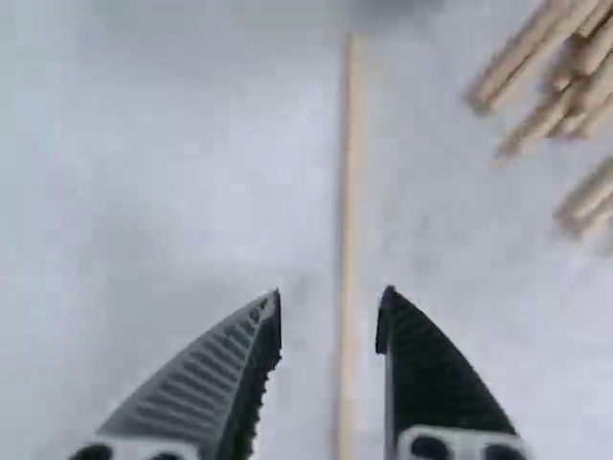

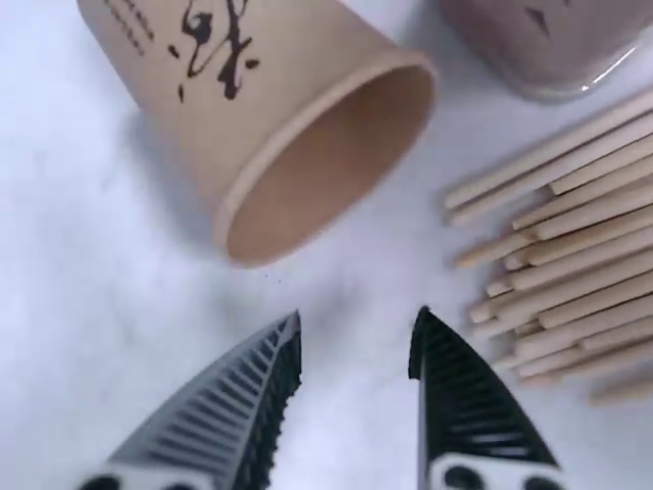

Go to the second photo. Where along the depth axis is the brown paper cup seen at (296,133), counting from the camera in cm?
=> 8.8 centimeters
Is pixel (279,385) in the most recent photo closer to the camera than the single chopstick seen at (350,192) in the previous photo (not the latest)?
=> yes
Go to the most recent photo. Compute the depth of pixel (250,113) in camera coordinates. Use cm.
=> 9.2 centimeters
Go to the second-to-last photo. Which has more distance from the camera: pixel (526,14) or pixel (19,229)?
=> pixel (19,229)
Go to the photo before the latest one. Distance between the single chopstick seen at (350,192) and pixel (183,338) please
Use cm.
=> 10.7 centimeters
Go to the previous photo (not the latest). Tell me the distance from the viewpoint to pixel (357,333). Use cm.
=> 18.4 centimeters
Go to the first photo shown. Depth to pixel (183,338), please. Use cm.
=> 20.7 centimeters
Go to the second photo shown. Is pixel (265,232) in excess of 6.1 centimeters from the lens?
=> yes
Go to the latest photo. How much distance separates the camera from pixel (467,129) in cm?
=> 15.5 centimeters
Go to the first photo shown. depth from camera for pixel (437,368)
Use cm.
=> 9.6 centimeters
